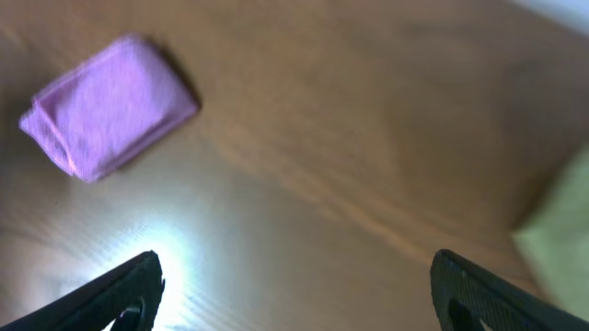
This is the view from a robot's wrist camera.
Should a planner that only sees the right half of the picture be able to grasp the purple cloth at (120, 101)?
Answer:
No
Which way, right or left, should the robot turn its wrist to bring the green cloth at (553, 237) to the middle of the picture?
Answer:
Right
